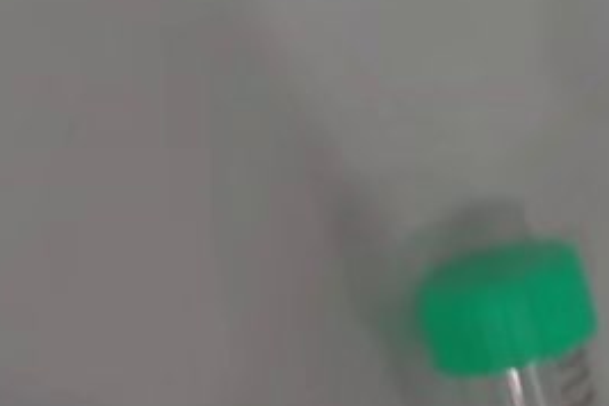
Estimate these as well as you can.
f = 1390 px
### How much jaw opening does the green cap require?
The green cap: about 2.0 centimetres.

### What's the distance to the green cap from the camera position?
Roughly 15.3 centimetres from the viewpoint.

